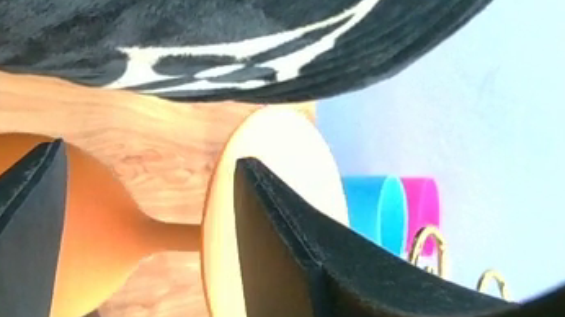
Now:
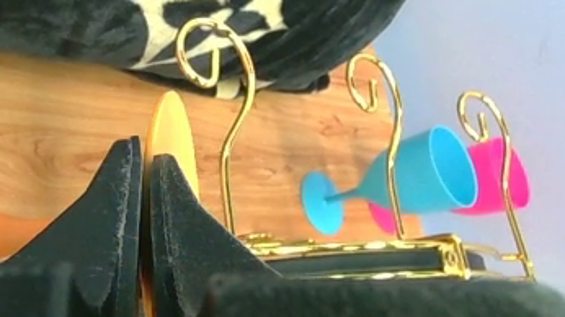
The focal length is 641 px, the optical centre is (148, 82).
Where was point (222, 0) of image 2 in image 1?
[241, 58]
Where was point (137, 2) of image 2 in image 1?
[127, 51]
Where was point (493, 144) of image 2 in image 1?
[424, 185]
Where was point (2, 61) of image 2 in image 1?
out of view
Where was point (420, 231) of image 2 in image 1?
hidden
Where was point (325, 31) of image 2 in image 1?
[333, 86]
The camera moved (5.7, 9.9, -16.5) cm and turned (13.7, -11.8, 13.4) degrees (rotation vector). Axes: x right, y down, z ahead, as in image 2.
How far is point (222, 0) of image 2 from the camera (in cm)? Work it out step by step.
Same point in image 1: (241, 58)
Lens distortion: small
Without the rotation = (241, 58) rotated by (-13.7, 11.8, -13.4) degrees = (394, 176)
Parallax in y = 176 - 0 = 176 px
Pixels from centre = 176 - 82 = 94 px
Depth = (focal length * move down - pixels from centre * move ahead) / parallax = (641 * 9.9 - 94 * (-16.5)) / 176 = (6345.9 - (-1551)) / 176 = 7896.9 / 176 = 44.9 cm
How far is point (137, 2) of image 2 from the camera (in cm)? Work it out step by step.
Same point in image 1: (127, 51)
Lens distortion: small
Without the rotation = (127, 51) rotated by (-13.7, 11.8, -13.4) degrees = (272, 196)
Parallax in y = 196 - 2 = 194 px
Pixels from centre = 196 - 82 = 114 px
Depth = (focal length * move down - pixels from centre * move ahead) / parallax = (641 * 9.9 - 114 * (-16.5)) / 194 = (6345.9 - (-1881)) / 194 = 8226.9 / 194 = 42.4 cm
